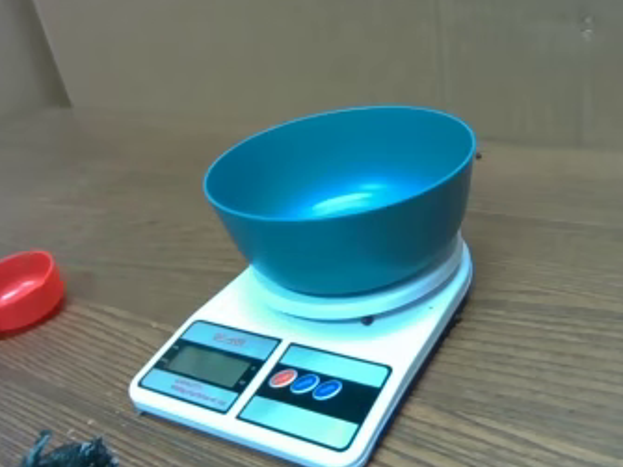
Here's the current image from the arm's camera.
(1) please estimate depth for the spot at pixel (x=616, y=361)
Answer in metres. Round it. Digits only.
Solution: 0.31
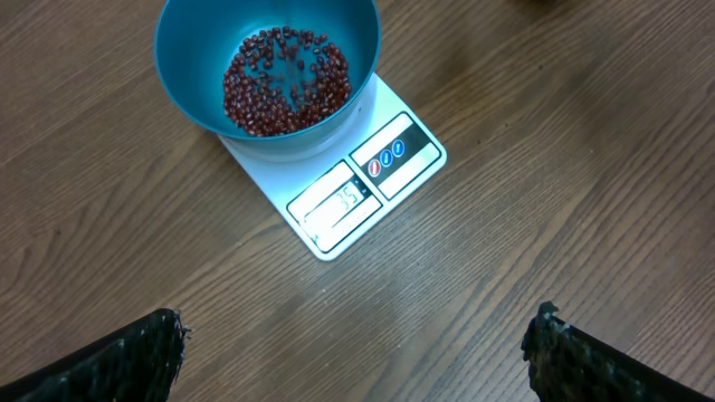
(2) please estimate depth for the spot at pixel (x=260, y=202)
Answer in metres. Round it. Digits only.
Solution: 0.34
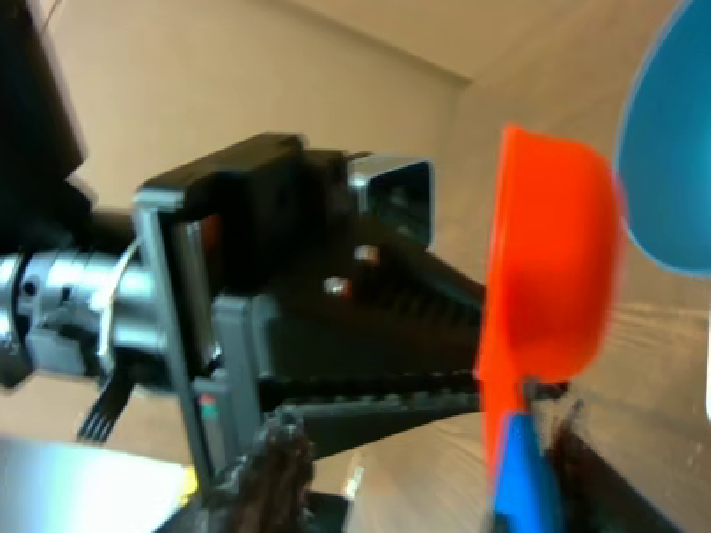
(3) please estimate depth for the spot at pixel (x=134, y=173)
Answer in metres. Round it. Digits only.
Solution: 0.99
